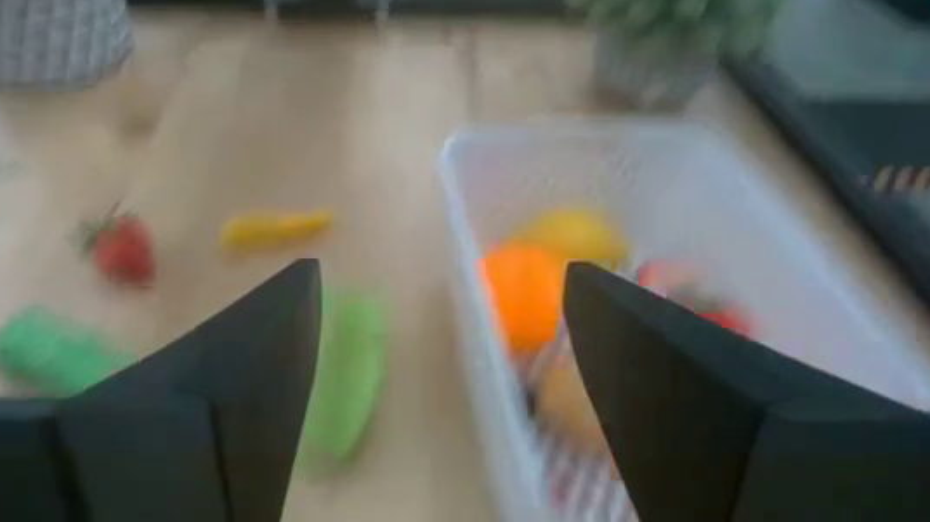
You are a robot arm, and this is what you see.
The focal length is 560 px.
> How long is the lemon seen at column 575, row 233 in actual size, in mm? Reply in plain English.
My estimate is 51 mm.
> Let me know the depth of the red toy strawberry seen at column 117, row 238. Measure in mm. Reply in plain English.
About 303 mm.
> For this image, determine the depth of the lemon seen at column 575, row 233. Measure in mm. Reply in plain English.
About 294 mm from the camera.
